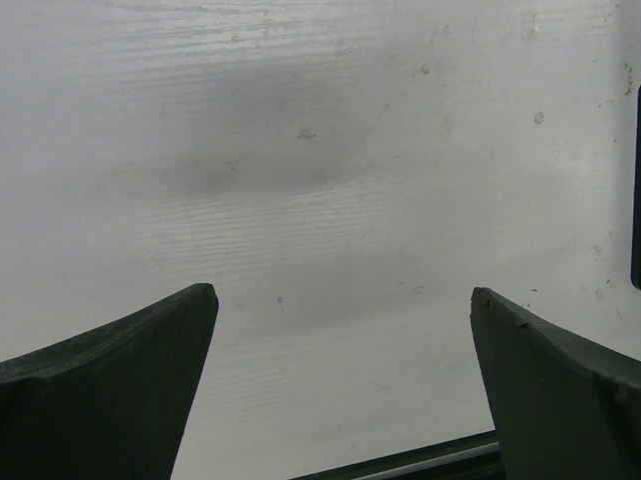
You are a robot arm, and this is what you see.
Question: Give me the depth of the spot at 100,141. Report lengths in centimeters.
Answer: ~21.9 cm

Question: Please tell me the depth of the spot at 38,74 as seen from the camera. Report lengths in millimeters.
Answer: ~206 mm

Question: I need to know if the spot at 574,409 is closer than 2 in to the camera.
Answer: No

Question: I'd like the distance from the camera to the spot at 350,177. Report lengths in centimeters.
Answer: ~24.2 cm

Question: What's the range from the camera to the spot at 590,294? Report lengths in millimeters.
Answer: ~297 mm

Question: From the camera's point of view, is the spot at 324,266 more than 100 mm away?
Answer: Yes

